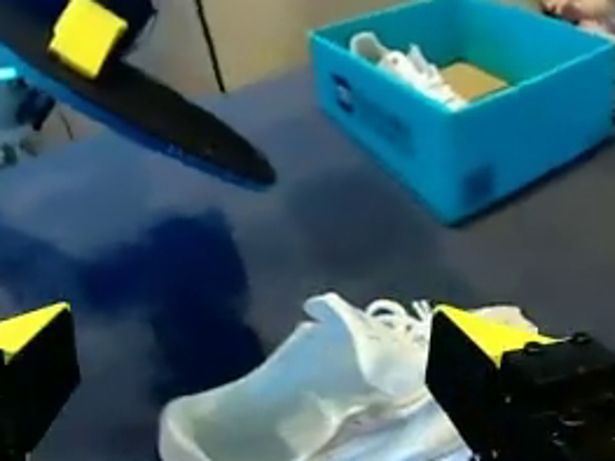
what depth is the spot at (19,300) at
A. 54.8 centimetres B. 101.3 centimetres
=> A
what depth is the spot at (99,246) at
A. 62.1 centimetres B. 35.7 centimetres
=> A
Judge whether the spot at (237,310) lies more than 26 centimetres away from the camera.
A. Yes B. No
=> A
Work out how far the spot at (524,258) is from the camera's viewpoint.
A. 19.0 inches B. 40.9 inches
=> A
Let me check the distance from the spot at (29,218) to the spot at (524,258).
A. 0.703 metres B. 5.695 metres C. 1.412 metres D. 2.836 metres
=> A
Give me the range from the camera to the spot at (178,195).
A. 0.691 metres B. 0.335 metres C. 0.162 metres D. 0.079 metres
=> A
